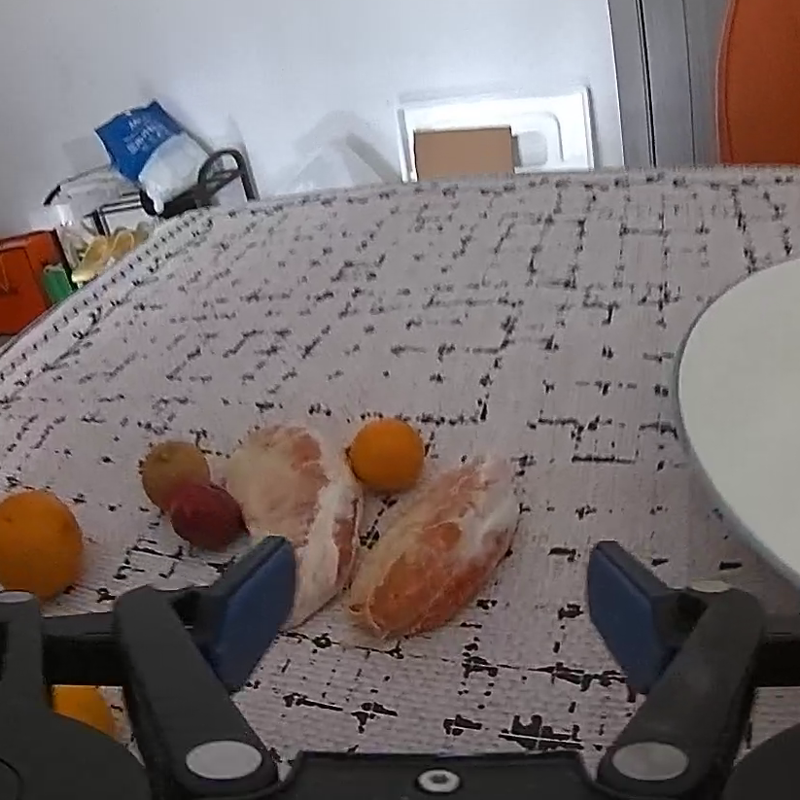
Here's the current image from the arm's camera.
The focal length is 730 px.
Suppose the small orange fruit at (x=388, y=449) leans over sideways onto the red fruit at (x=204, y=515). Which side of the small orange fruit at (x=388, y=449) should be propped, left or right, camera's view?
[1] right
[2] left
Answer: 2
A box must be placed so both the red fruit at (x=204, y=515) and the small orange fruit at (x=388, y=449) are to its right in the image. Which one should it sit just beside, the red fruit at (x=204, y=515) or the small orange fruit at (x=388, y=449)?
[1] the red fruit
[2] the small orange fruit
Answer: 1
